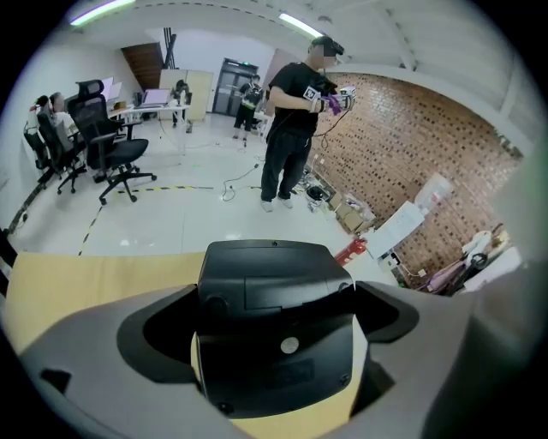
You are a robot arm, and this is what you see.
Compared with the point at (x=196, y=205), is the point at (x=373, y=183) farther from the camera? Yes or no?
yes
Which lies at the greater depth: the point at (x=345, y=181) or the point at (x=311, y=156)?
The point at (x=311, y=156) lies farther out.
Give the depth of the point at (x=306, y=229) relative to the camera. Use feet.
I'd estimate 4.9 feet.
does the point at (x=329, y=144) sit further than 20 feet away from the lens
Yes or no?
no
